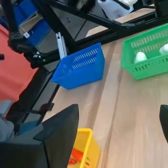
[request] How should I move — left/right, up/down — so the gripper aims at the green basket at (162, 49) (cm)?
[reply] right by 11.5 centimetres, up by 1.1 centimetres
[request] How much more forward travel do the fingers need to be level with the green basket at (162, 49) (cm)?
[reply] 25.2 centimetres
